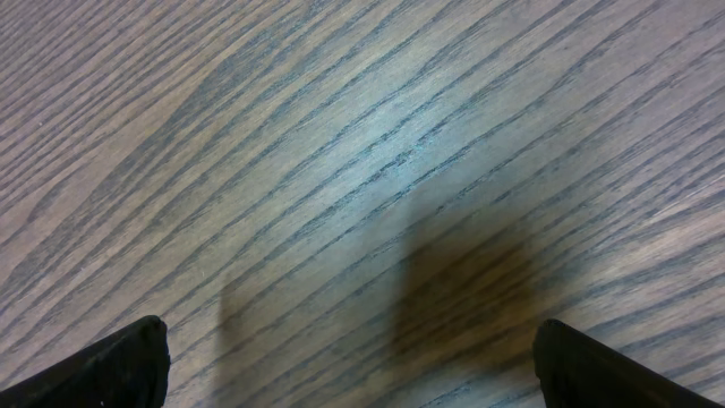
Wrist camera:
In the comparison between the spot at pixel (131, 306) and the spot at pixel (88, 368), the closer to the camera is the spot at pixel (88, 368).
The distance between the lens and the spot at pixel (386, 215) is 11.9cm.
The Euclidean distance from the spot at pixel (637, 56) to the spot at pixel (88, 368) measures 15.7cm.
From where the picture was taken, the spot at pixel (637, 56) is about 10.8cm away.
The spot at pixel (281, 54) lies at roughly 12.9cm from the camera.
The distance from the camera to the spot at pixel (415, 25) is 12.1cm.
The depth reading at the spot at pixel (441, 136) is 11.7cm.
